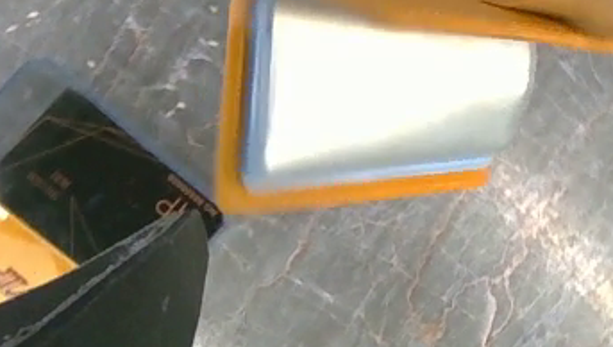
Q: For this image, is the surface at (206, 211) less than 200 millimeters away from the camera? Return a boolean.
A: False
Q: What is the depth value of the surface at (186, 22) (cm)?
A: Around 35.9 centimeters.
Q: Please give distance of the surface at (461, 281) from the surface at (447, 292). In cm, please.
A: Around 0.8 centimeters.
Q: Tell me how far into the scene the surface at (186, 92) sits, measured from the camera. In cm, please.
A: Estimated at 35.8 centimeters.
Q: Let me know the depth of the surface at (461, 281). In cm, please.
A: 35.5 centimeters, roughly.
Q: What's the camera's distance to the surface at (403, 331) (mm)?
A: That's 355 millimeters.
